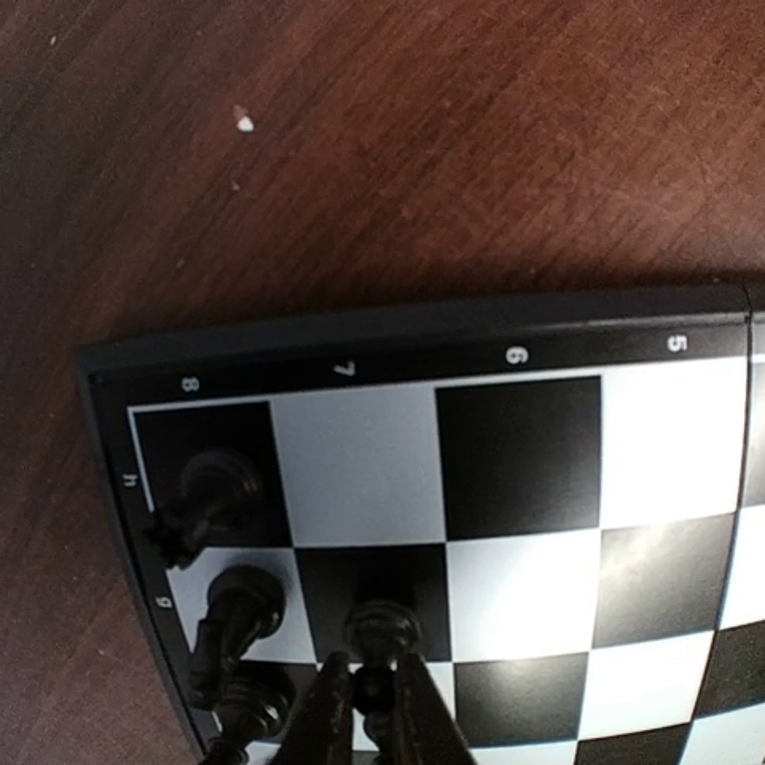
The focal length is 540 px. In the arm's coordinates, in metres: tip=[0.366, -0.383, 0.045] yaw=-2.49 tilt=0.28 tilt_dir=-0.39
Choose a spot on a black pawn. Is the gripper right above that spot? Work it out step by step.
Black pawn: pixel (384, 628)
Going straight down, the gripper lands at: (374, 676)
Error right in the picture: about 0.000 m
Error up in the picture: about 0.004 m
Picture right, in the arm's axes = (cos(yaw), sin(yaw)) = (cos(-2.49), sin(-2.49)) = (-0.795, -0.606)
Picture up, in the arm's axes = (-sin(yaw), cos(yaw)) = (0.606, -0.795)
Move = error right * picture right + error up * picture up = 0.000 * (-0.795, -0.606) + 0.004 * (0.606, -0.795) = (0.002, -0.003) m
New position = tip + move = (0.366, -0.383) + (0.002, -0.003) = (0.368, -0.386) m
Length of the move = sqrt(0.002^2 + (-0.003)^2) = 0.004 m
Lined up (within 0.02 m)? 0.004 < 0.02, so yes
